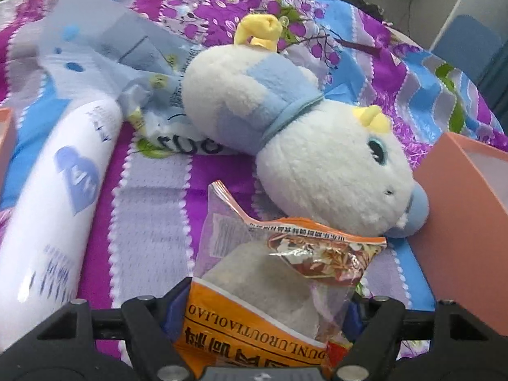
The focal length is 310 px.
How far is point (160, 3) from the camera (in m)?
0.315
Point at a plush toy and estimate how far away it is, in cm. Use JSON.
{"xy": [330, 163], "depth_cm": 20.2}
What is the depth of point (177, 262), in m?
0.214
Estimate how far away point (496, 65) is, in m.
1.605
